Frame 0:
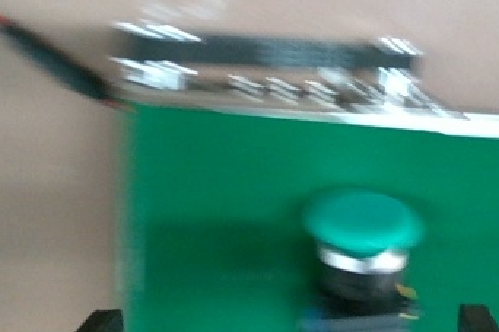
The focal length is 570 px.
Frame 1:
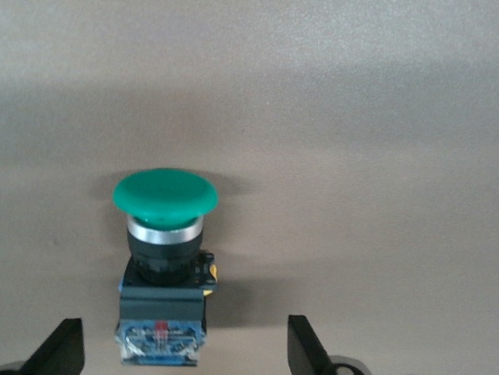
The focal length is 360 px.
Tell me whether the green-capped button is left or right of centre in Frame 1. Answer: left
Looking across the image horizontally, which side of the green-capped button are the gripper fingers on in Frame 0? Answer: left
